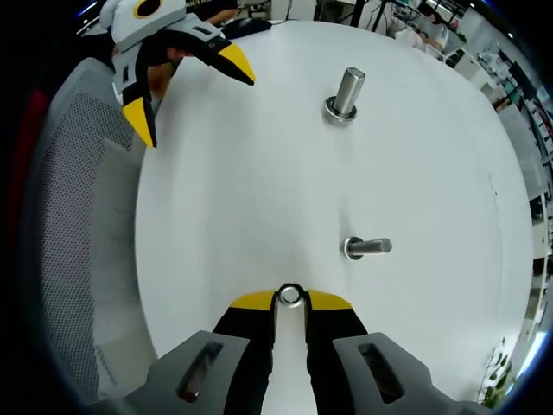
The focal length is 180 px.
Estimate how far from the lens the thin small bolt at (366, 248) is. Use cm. 11.4
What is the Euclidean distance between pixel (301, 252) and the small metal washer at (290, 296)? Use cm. 3.9
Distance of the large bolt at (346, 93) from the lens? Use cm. 13.6
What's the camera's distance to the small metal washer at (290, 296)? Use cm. 12.6
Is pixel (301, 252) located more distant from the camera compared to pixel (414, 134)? no
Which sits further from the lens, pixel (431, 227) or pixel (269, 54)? pixel (269, 54)
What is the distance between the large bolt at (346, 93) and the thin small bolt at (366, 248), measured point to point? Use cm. 13.5
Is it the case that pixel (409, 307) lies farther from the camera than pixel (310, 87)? no
